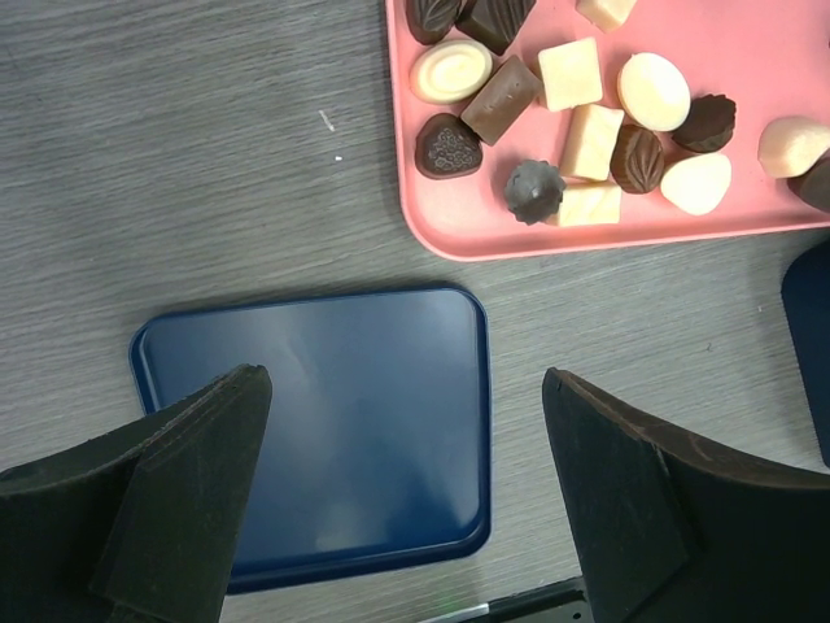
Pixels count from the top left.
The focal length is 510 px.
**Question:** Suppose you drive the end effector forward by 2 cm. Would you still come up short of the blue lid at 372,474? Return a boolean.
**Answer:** true

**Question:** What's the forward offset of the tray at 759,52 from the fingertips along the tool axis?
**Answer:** 18.1 cm

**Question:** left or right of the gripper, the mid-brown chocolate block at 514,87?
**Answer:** right

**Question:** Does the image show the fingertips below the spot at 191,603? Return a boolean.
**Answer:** false

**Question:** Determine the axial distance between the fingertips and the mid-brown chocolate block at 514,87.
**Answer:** 14.2 cm

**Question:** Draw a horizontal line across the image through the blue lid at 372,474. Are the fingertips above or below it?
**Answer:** above

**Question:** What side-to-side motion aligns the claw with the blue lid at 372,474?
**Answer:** left 2.3 cm

